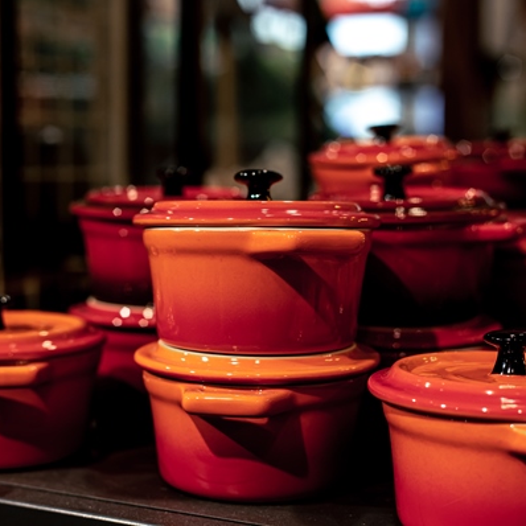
Q1. In this photo, does the red ceramic pot at (253, 419) lie less than 0.3 m from the point the shot was taken from?
A1. no

Q2. How far does the camera sit from the pot lid at (255, 365) (meters)?
A2. 0.631

Q3. How far away from the viewer does the dutch oven at (258, 271) sit (meters)?
A3. 0.626

Q4. Check whether the spot at (33, 427) lies at a greater depth than the spot at (504, 401).
A4. yes

Q5. Distance, the red ceramic pot at (253, 419) to the dutch oven at (258, 271) (meters)?
A5. 0.065

Q6. Which is more close to camera, the spot at (439, 316) or the spot at (439, 430)?
A6. spot at (439, 430)

Q7. What's the as-the-crow-flies distance from the spot at (439, 430) to the pot lid at (255, 365) (meters)?
A7. 0.090

Q8. If you measured straight from the spot at (504, 401) to the spot at (33, 427) with a ruler, what would you get (meters)?
A8. 0.239

